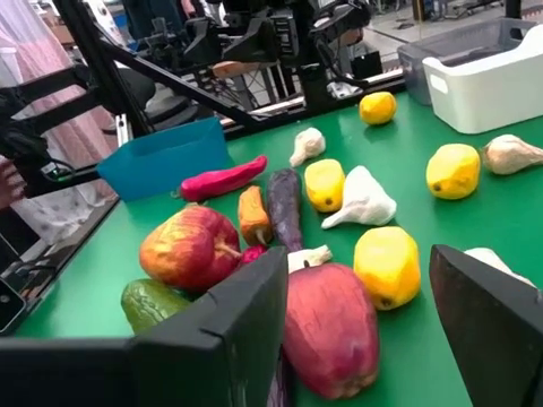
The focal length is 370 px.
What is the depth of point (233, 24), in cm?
54.1
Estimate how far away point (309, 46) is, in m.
0.651
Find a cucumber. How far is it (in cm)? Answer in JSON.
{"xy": [152, 301], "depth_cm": 28.8}
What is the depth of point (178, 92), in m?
0.702
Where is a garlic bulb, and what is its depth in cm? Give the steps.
Pixel: (510, 154)
Edge pixels: (514, 136), (522, 169)
Size in the image = √((522 - 514)² + (169 - 136)²) = 34 px
Physical size ≈ 3.5 cm
Distance = focal length × physical size / size in the image = 370 × 3.5 / 34 = 38.1 cm
